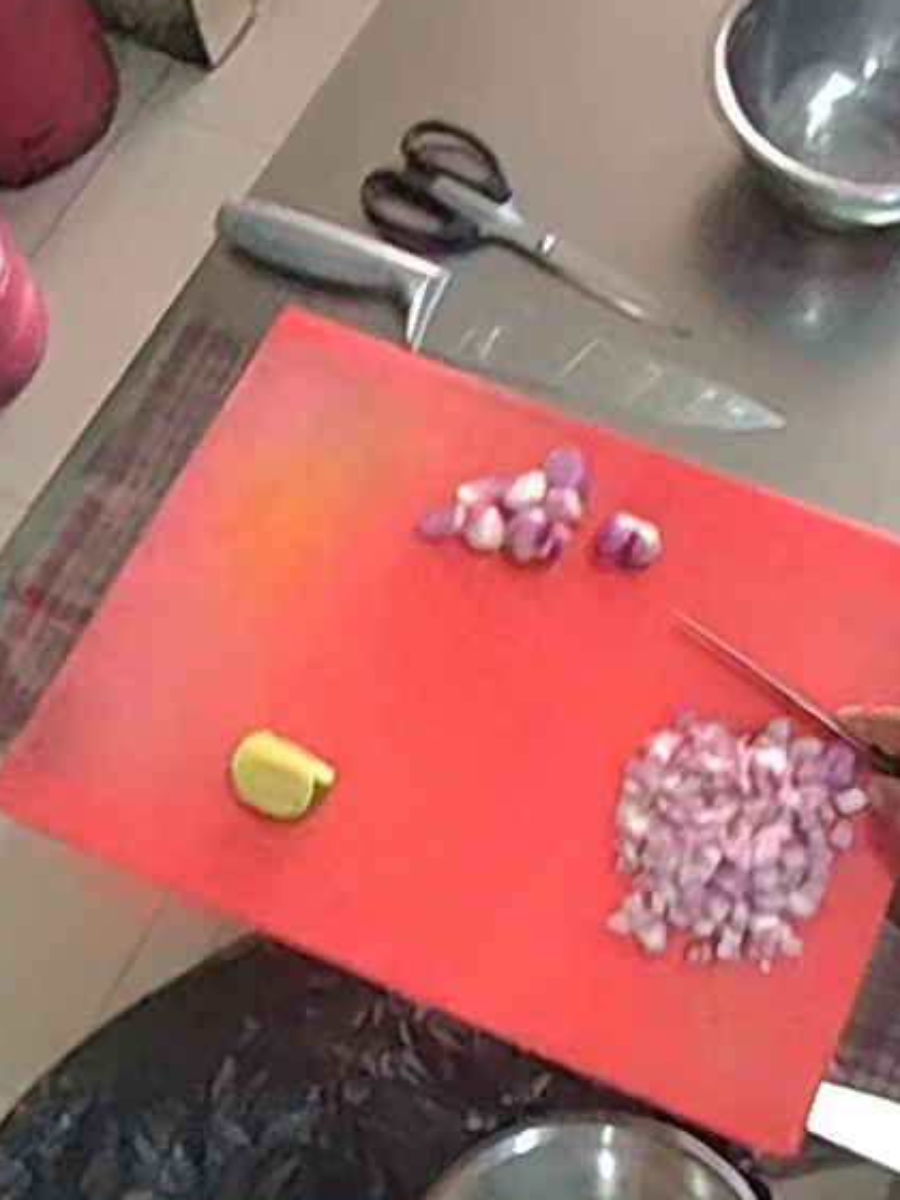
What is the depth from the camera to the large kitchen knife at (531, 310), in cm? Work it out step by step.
Edges: (219, 211), (785, 424)
Physical size across the view ≈ 32.1 cm
Apparent size = √((785 - 219)² + (424 - 211)²) = 605 px
Focal length ≈ 1330 px
Depth = focal length × physical size / apparent size = 1330 × 32.1 / 605 = 70.6 cm
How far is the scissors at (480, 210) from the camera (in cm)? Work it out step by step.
Edges: (364, 218), (685, 325)
Physical size across the view ≈ 18.4 cm
Apparent size = √((685 - 364)² + (325 - 218)²) = 338 px
Depth = focal length × physical size / apparent size = 1330 × 18.4 / 338 = 72.4 cm
